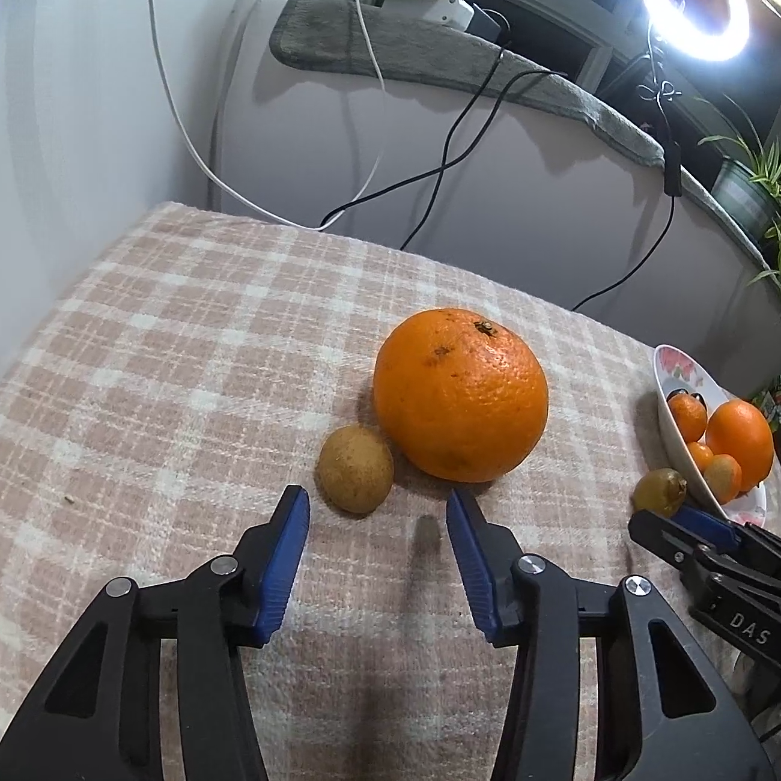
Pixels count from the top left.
Operator: Quick check: the small tan round fruit at (355, 469) wider than 10 mm? (Y/N)
Robot: Y
Operator: Quick check: the large orange at (459, 393) wider than 30 mm? (Y/N)
Robot: Y
Operator: Checking: how far is the large orange at (459, 393) from the small tan round fruit at (355, 469)?
Robot: Roughly 42 mm
Operator: So how far away from us is the small tan round fruit at (355, 469) in this picture?
Robot: Roughly 119 mm
